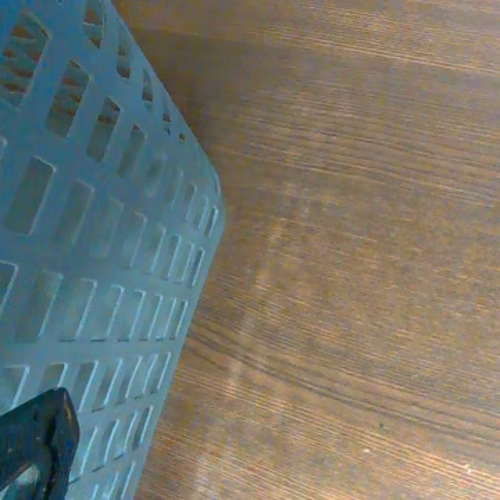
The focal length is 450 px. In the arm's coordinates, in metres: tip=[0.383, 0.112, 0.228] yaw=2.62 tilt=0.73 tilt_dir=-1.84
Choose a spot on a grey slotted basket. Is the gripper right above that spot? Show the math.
Grey slotted basket: pixel (39, 200)
Spot straight below the gripper: (374, 380)
Gap right in the image: about -0.100 m
Gap up in the image: about 0.064 m
Image right, in the arm's axes = (cos(yaw), sin(yaw)) = (cos(2.62), sin(2.62)) = (-0.867, 0.498)
Image up, in the arm's axes = (-sin(yaw), cos(yaw)) = (-0.498, -0.867)
Move = gap right * image right + gap up * image up = -0.100 * (-0.867, 0.498) + 0.064 * (-0.498, -0.867) = (0.055, -0.105) m
New position = tip + move = (0.383, 0.112) + (0.055, -0.105) = (0.438, 0.007) m
Length of the move = sqrt(0.055^2 + (-0.105)^2) = 0.119 m
Lined up (within 0.02 m)? 0.119 >= 0.02, so no
